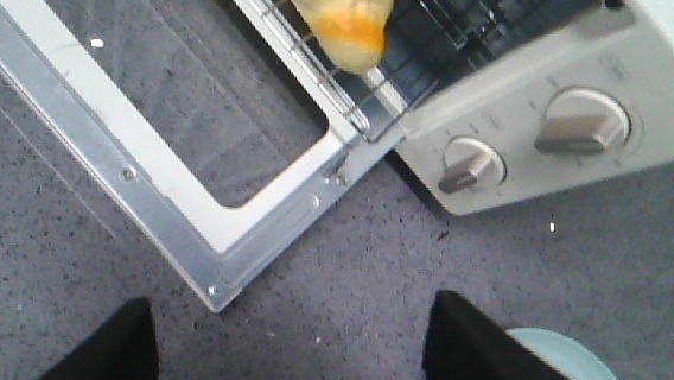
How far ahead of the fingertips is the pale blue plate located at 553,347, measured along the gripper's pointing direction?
23.2 cm.

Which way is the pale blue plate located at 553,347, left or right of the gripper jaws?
Right.

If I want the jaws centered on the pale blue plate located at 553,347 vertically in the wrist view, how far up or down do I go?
Down by 17.6 cm.

